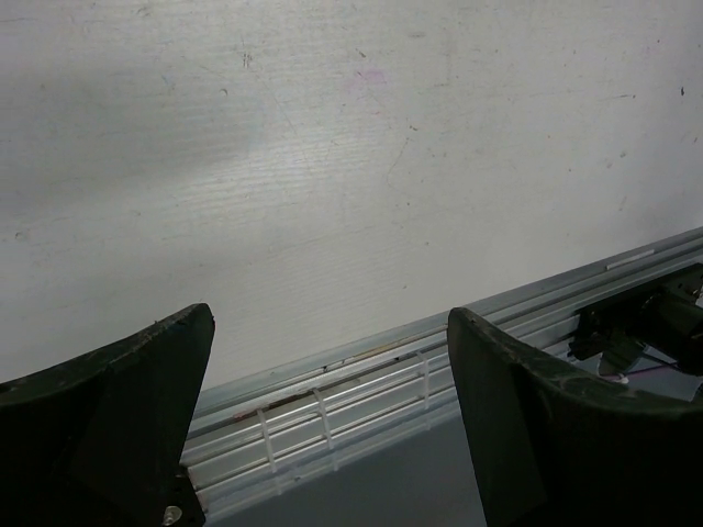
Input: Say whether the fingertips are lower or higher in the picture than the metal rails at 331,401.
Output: Higher.
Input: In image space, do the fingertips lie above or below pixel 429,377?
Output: Above.
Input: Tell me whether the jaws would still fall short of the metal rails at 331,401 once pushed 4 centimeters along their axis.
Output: Yes.
